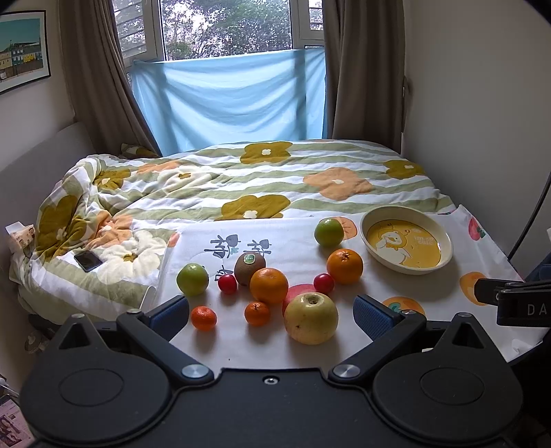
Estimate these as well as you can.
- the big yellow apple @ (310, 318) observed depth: 0.31 metres.
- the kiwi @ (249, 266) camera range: 0.41 metres.
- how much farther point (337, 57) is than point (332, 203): 0.32 metres.
